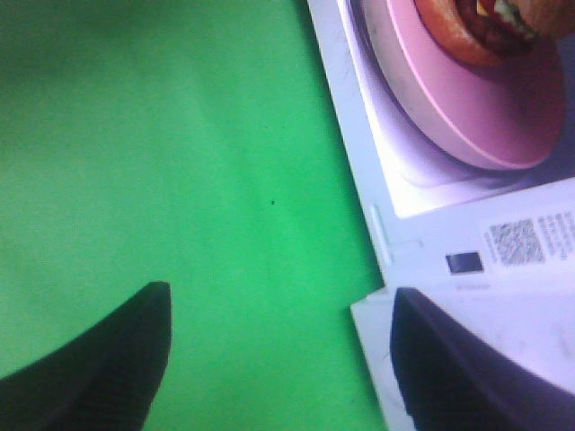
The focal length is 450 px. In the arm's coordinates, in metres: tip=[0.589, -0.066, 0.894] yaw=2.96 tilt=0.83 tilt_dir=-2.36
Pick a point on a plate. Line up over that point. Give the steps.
Plate: at (466, 117)
Going straight down, the gripper lands at: (139, 324)
Gap right in the picture: about 0.188 m
Gap up in the picture: about 0.138 m
Picture right, in the arm's axes = (cos(yaw), sin(yaw)) = (cos(2.96), sin(2.96)) = (-0.984, 0.181)
Picture up, in the arm's axes = (-sin(yaw), cos(yaw)) = (-0.181, -0.984)
Move = gap right * picture right + gap up * picture up = 0.188 * (-0.984, 0.181) + 0.138 * (-0.181, -0.984) = (-0.210, -0.102) m
Goal = tip + move = (0.589, -0.066) + (-0.210, -0.102) = (0.379, -0.168) m
Distance to move = sqrt((-0.210)^2 + (-0.102)^2) = 0.233 m
Lined up before moving (within 0.02 m)? 0.233 >= 0.02, so no
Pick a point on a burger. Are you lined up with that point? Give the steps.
Burger: at (475, 22)
Going straight down, the gripper lands at: (139, 324)
Gap right in the picture: about 0.173 m
Gap up in the picture: about 0.192 m
Picture right, in the arm's axes = (cos(yaw), sin(yaw)) = (cos(2.96), sin(2.96)) = (-0.984, 0.181)
Picture up, in the arm's axes = (-sin(yaw), cos(yaw)) = (-0.181, -0.984)
Move = gap right * picture right + gap up * picture up = 0.173 * (-0.984, 0.181) + 0.192 * (-0.181, -0.984) = (-0.205, -0.158) m
Goal = tip + move = (0.589, -0.066) + (-0.205, -0.158) = (0.384, -0.224) m
Distance to move = sqrt((-0.205)^2 + (-0.158)^2) = 0.259 m
Lined up (within 0.02 m)? 0.259 >= 0.02, so no
